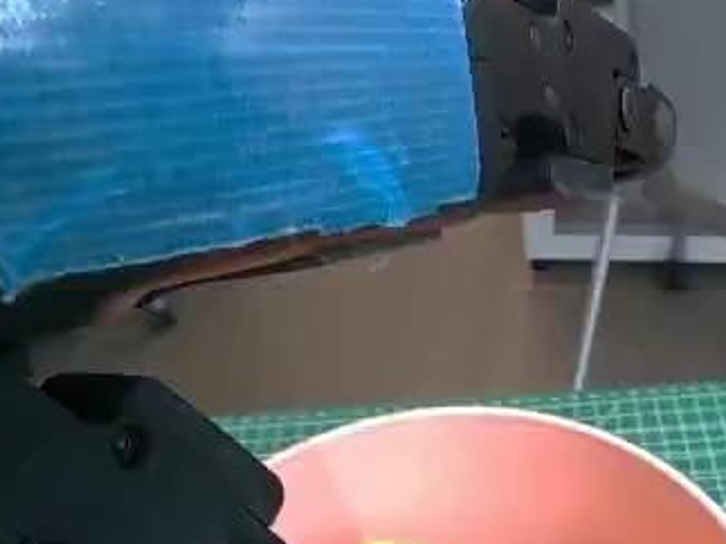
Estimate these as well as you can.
By my estimate, pixel [715, 457] is 38 cm from the camera.
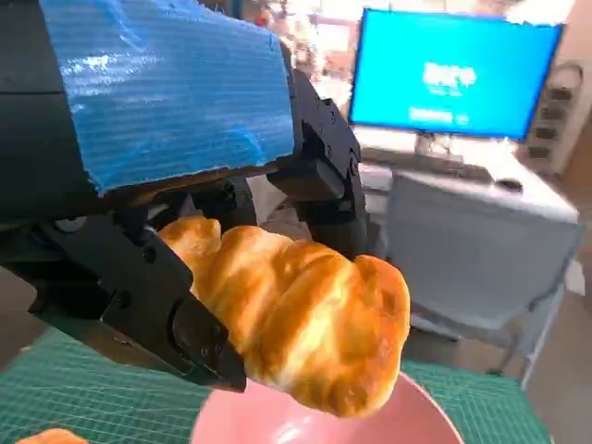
By my estimate, pixel [523, 286] is 92 cm from the camera.
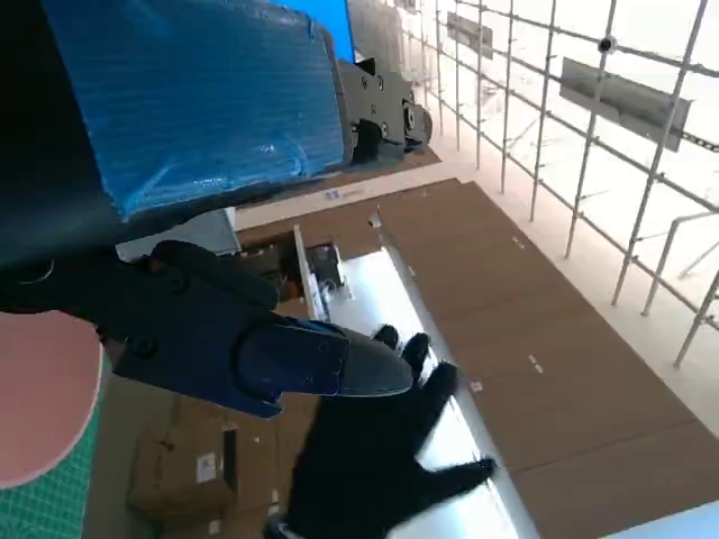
By my estimate, pixel [586, 511] is 160 cm from the camera.
